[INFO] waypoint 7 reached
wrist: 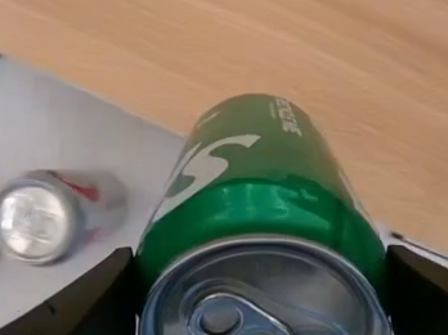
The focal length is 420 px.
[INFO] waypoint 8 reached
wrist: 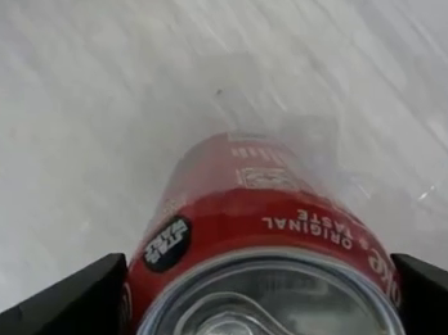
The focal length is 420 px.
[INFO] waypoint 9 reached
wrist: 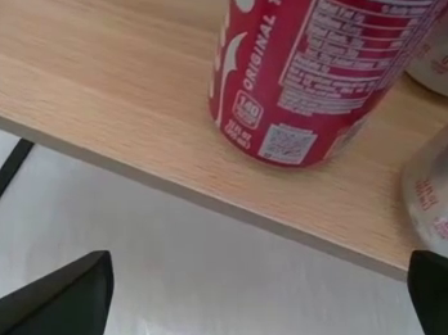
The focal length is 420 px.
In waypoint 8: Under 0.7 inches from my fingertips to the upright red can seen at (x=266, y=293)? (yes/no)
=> no
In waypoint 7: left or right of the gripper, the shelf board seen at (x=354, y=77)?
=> Right, no doubt.
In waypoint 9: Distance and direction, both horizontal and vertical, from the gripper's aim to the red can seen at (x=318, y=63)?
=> Roughly 1 inch to the right and 2 inches up.
